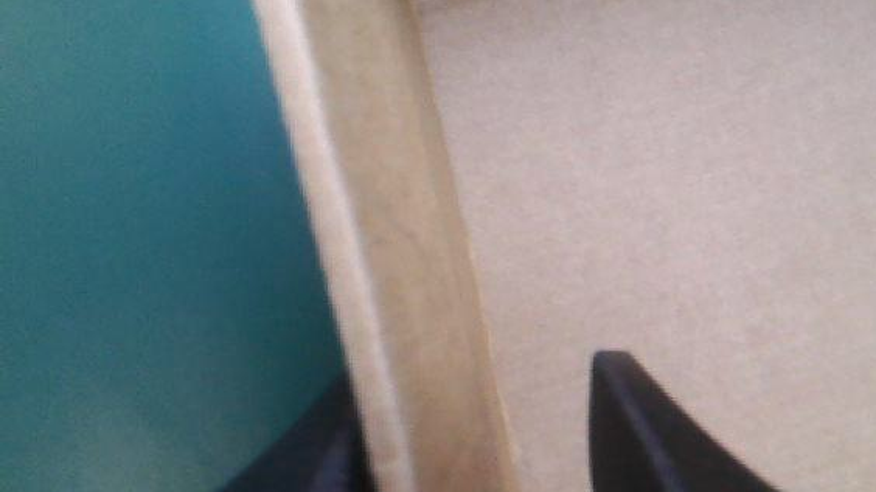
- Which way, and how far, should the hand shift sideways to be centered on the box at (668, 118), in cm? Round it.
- Close to 4 centimetres right.
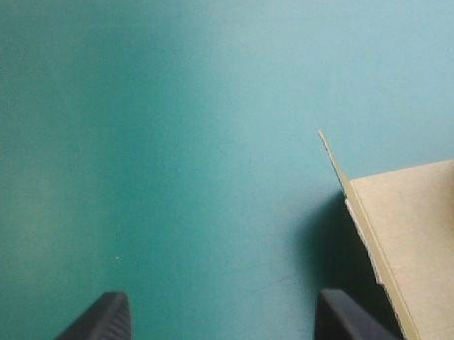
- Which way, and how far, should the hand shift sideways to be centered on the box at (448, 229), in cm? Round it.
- Close to 18 centimetres right.
